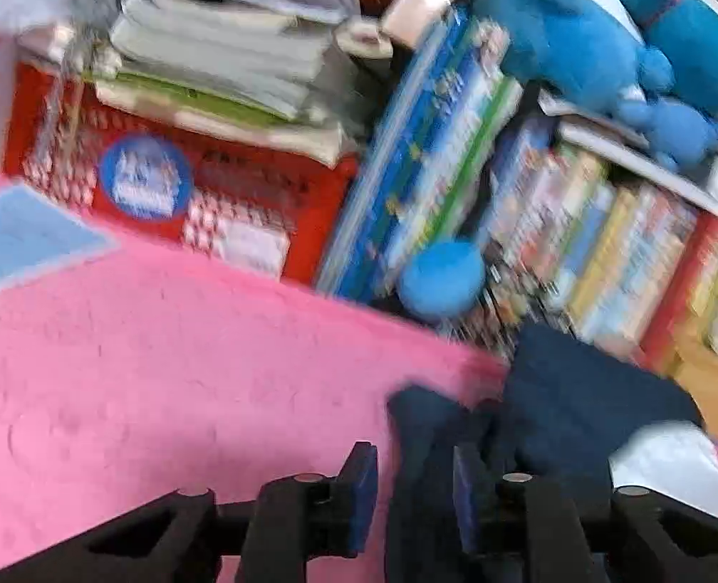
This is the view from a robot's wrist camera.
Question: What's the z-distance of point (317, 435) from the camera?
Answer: 30.4 cm.

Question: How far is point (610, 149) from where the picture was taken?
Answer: 45.0 cm.

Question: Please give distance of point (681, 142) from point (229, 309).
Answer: 45.6 cm.

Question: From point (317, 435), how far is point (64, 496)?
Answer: 15.2 cm.

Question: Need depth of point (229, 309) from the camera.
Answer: 41.3 cm.

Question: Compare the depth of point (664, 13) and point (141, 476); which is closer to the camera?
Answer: Point (141, 476).

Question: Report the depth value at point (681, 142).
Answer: 44.9 cm.

